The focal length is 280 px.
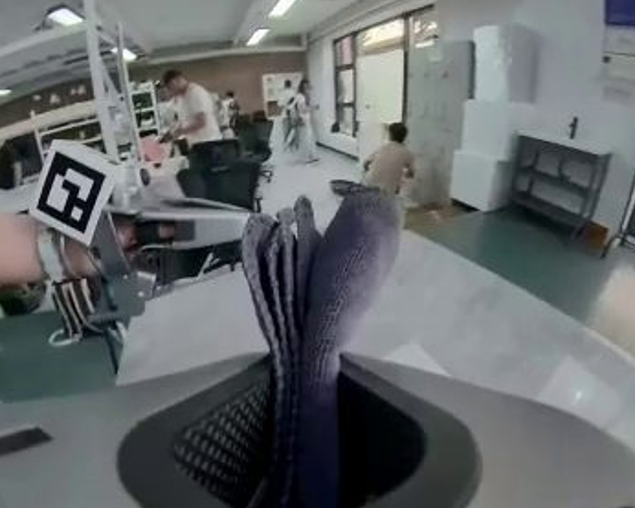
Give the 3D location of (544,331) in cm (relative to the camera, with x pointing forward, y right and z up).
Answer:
(37.0, 35.5, -13.0)

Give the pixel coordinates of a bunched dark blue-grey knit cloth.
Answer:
(314,283)

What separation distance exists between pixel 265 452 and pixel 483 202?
2738mm

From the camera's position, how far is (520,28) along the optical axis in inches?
60.47

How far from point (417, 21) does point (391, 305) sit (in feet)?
13.884

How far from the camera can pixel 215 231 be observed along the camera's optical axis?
9.69 inches

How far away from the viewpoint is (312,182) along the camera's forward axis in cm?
412.8

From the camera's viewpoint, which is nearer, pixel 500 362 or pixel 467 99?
pixel 500 362

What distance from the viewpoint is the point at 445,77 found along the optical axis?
7.534 ft

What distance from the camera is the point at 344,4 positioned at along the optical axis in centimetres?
351.5

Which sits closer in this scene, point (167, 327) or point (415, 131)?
point (167, 327)

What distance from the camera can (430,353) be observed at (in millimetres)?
368

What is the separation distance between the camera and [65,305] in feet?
3.616

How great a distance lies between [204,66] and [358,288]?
655.4cm

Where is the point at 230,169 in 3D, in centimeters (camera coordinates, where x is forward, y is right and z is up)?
(152.5, -50.9, 48.7)

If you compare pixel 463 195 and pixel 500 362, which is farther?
pixel 463 195

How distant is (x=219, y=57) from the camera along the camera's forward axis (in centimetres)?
475.2

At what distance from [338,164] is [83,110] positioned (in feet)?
14.013
